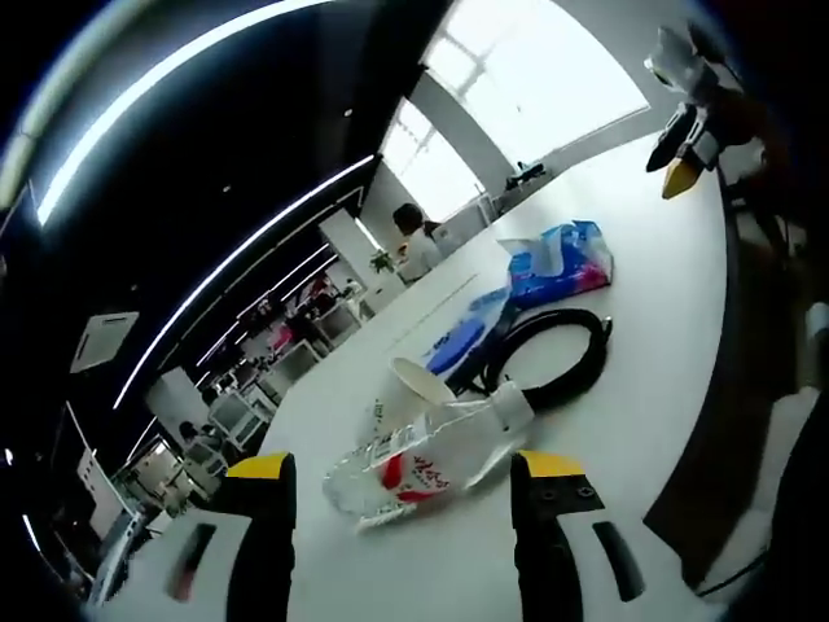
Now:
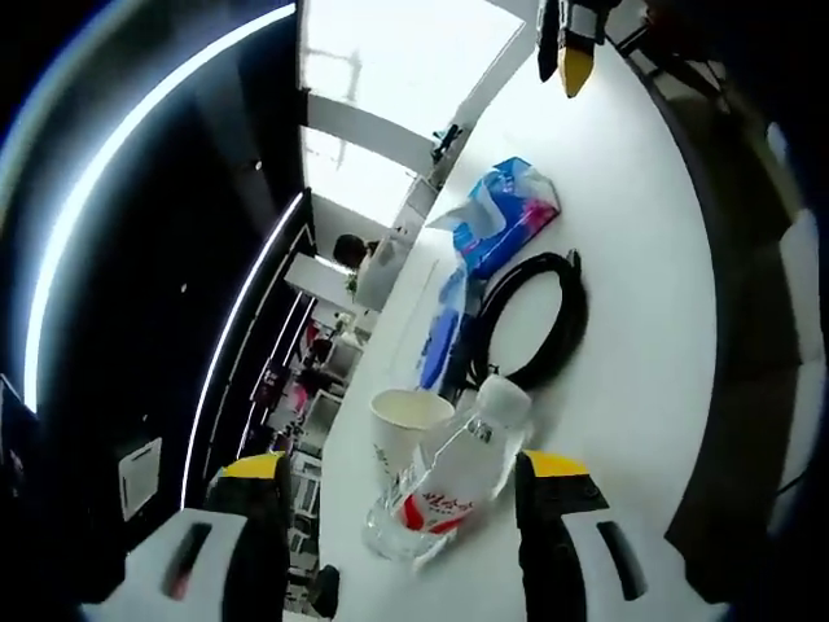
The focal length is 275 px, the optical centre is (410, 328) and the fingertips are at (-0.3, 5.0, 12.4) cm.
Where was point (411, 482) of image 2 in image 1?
[406, 441]
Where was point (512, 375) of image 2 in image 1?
[524, 390]
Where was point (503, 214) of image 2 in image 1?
[563, 263]
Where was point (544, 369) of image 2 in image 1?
[553, 397]
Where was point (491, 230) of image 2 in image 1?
[548, 271]
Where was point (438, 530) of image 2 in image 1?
[404, 498]
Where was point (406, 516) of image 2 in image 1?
[385, 472]
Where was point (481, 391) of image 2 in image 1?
[497, 390]
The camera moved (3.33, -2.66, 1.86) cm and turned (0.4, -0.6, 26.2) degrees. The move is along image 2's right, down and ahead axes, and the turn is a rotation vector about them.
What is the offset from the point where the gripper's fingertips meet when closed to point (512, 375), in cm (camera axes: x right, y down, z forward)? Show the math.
In image 1: (524, 390)
Lens distortion: small
Without the rotation = (524, 390) rotated by (-0.4, 0.6, -26.2) degrees = (544, 335)
Parallax in y = 335 - 375 = -40 px
Pixels from centre = 335 - 328 = 7 px
Depth = (focal length * move down - pixels from centre * move ahead) / parallax = (275 * (-2.66) - 7 * 1.86) / (-40) = (-731.5 - 13.02) / (-40) = -744.52 / (-40) = 18.6 cm
Right of the camera ~ 7.3 cm
Down from the camera ~ 3.4 cm
From the fingertips = (right, down, depth) - fingertips = (7.3, 3.4, 18.6) - (-0.3, 5.0, 12.4) = (7.6, -1.6, 6.2) cm
Between the fingers? no
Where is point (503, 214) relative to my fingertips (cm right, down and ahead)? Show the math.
In image 1: (563, 263)
Lens distortion: too large to triangulate
Estimated depth ~ 26.2 cm
Right of the camera ~ 9.8 cm
Down from the camera ~ -12.1 cm
From the fingertips = (right, down, depth) - fingertips = (9.8, -12.1, 26.2) - (-0.3, 5.0, 12.4) = (10.1, -17.1, 13.8) cm
Between the fingers? no
